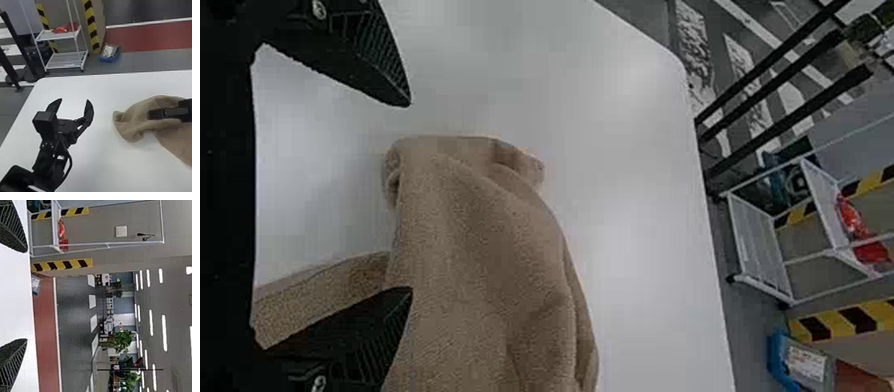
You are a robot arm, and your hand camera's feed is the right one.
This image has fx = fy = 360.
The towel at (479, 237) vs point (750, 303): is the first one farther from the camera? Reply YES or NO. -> NO.
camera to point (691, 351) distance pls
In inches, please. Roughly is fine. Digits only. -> 14
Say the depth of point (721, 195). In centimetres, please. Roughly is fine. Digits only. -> 204
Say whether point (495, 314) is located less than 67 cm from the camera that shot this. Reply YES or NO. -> YES.
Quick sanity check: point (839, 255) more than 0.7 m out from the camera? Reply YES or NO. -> YES.
